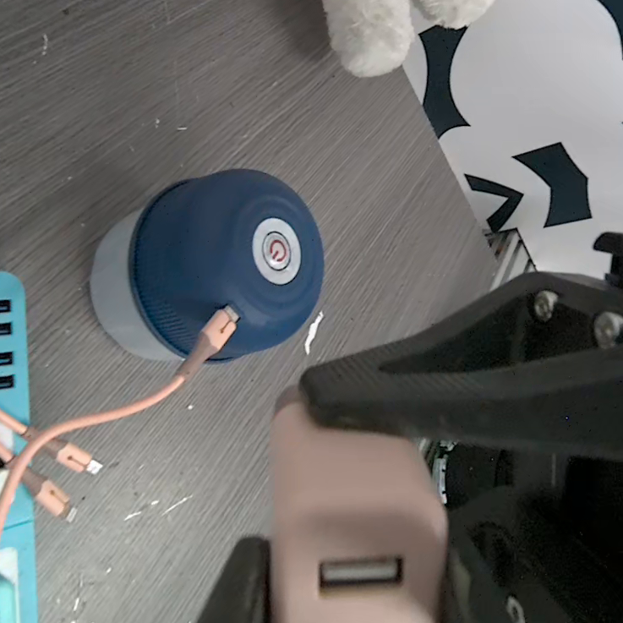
### A pointer held at the dark blue cordless meat grinder should indicate the pink two-port USB adapter. Which way in the image does it aim horizontally, left or right?
(1) right
(2) left
(1)

### After turning the picture upside down, would the dark blue cordless meat grinder end up nearer the bottom edge than the pink two-port USB adapter?
(1) yes
(2) no
(1)

### Suppose the pink two-port USB adapter is moved to where the dark blue cordless meat grinder now sits. Which way does it go in the image, left or right?
(1) left
(2) right
(1)

### Discarding the one that sits lower in the picture, which of the pink two-port USB adapter or the dark blue cordless meat grinder is kept?
(1) the pink two-port USB adapter
(2) the dark blue cordless meat grinder
(2)

### Under the rule 'ignore the pink two-port USB adapter unless it is the farther of it and the dark blue cordless meat grinder from the lens', is the pink two-port USB adapter ignored?
(1) no
(2) yes
(2)

### If a lamp at the camera lit two equally pale objects, which would get less light, the pink two-port USB adapter or the dark blue cordless meat grinder?
(1) the dark blue cordless meat grinder
(2) the pink two-port USB adapter
(1)

